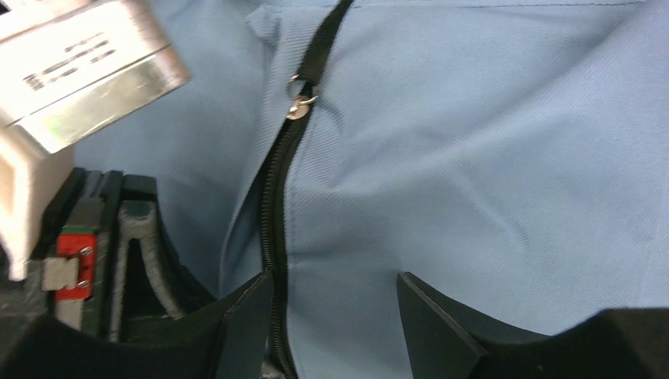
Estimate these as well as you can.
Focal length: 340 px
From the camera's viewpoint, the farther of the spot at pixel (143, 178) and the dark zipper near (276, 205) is the dark zipper near (276, 205).
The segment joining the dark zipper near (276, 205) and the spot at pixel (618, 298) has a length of 16.0 cm.
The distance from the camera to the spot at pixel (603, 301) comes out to 15.4 cm.
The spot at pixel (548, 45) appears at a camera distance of 15.1 cm.
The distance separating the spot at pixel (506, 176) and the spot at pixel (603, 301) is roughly 7.4 cm.
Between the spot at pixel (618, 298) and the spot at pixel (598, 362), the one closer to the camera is the spot at pixel (598, 362).
